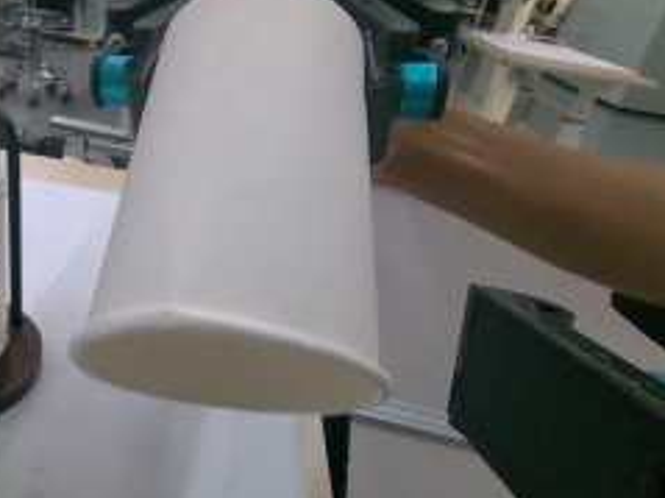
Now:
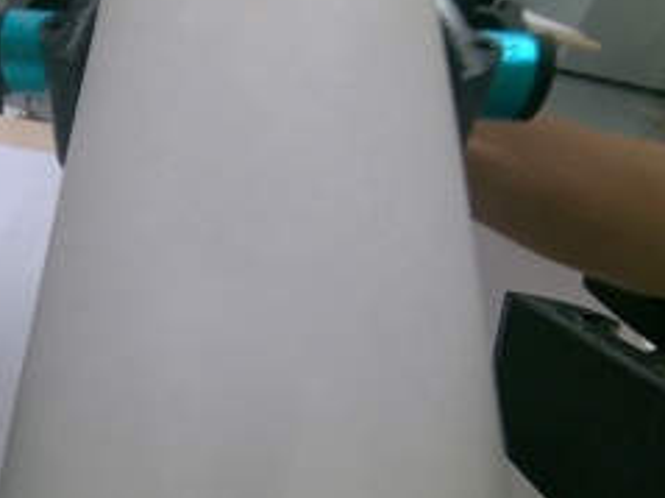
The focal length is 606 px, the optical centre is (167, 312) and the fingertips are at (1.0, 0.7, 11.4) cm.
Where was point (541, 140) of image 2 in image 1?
[540, 160]
